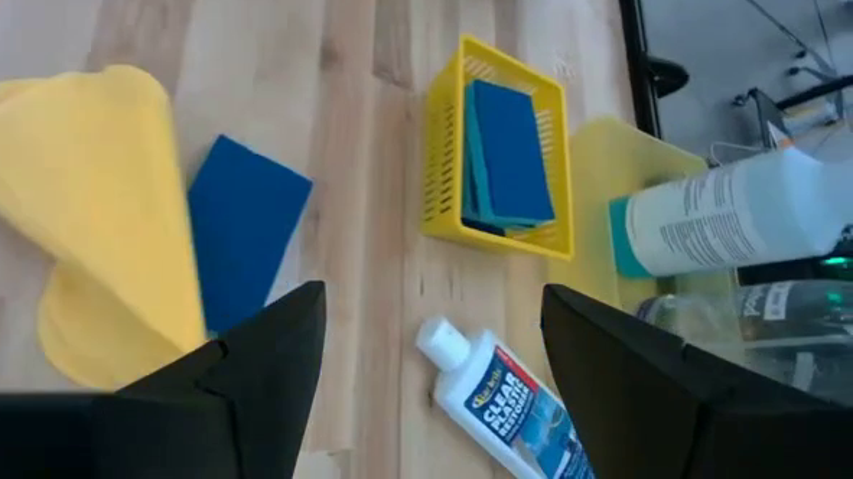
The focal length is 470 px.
To line up with the yellow cloth at pixel <55, 146>, the gripper should sidestep left.
Direction to move the gripper sideways, toward the small white bottle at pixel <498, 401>: right.
Taking the small white bottle as reference, the blue sponge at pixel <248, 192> appears on the left side in the photo.
For the small white bottle versus the yellow cloth at pixel <55, 146> in the camera frame, the vertical direction is down.
